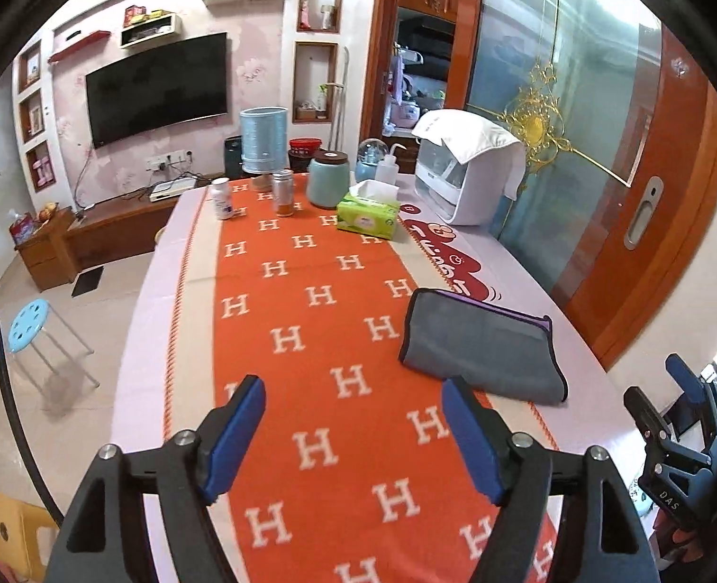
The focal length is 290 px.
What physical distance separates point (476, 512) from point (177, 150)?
2.394 meters

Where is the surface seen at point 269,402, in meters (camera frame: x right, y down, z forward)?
(-0.115, 0.144, 0.346)

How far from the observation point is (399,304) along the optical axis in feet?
1.659

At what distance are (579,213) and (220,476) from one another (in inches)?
29.53

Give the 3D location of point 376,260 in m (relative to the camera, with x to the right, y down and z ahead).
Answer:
(0.038, -0.064, 0.597)

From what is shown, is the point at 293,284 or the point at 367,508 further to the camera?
the point at 293,284

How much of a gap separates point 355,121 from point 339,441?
5.909 feet

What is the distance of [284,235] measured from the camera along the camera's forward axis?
634 millimetres

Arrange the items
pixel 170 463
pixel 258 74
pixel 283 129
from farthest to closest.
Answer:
pixel 258 74 > pixel 283 129 > pixel 170 463

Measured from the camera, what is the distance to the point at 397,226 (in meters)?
0.710

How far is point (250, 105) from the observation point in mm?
1636

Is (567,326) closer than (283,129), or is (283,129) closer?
(567,326)

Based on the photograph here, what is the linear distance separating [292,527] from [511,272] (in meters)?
0.665

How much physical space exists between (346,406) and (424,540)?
0.200 meters

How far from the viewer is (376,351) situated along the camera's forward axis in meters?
0.428

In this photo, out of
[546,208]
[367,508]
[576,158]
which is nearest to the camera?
[367,508]

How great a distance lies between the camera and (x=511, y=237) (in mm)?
748

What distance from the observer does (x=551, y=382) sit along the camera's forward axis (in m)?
0.378

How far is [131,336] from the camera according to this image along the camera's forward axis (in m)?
0.381

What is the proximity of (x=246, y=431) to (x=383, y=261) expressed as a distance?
0.524 meters

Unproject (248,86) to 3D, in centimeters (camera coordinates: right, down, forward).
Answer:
(-74.2, -142.6, 153.4)

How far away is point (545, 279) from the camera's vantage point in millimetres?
660

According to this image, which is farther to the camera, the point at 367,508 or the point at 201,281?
the point at 201,281
